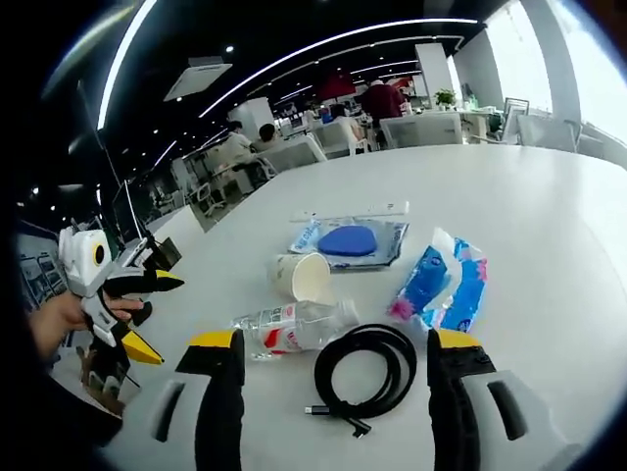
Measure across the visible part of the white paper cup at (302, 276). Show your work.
Real size ≈ 10.0 cm
Edges: (268, 276), (329, 276)
Size in the image = 329 - 268 = 61 px
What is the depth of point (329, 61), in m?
3.77
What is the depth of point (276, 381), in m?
0.22
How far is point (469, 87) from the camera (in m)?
2.85
